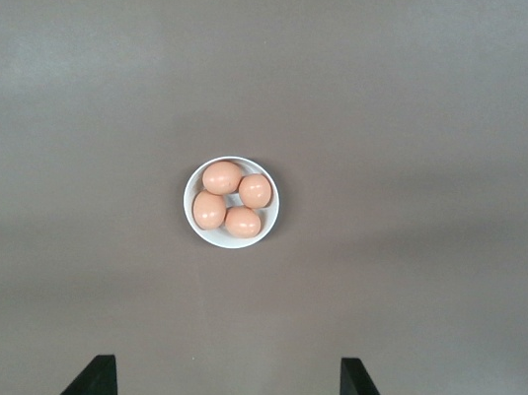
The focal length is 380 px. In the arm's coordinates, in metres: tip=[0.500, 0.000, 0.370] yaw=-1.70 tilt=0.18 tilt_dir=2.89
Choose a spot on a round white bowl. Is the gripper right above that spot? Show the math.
Round white bowl: at (218, 235)
Spot straight below the gripper: (251, 199)
Offset right in the image ~ -0.043 m
Offset up in the image ~ -0.051 m
Image right, in the arm's axes = (cos(yaw), sin(yaw)) = (cos(-1.70), sin(-1.70)) = (-0.129, -0.992)
Image up, in the arm's axes = (-sin(yaw), cos(yaw)) = (0.992, -0.129)
Move = offset right * image right + offset up * image up = -0.043 * (-0.129, -0.992) + (-0.051) * (0.992, -0.129) = (-0.045, 0.049) m
Goal = tip + move = (0.500, 0.000) + (-0.045, 0.049) = (0.455, 0.049) m
Length of the move = sqrt((-0.045)**2 + 0.049**2) = 0.067 m
Lined up (within 0.02 m)? 0.067 >= 0.02, so no
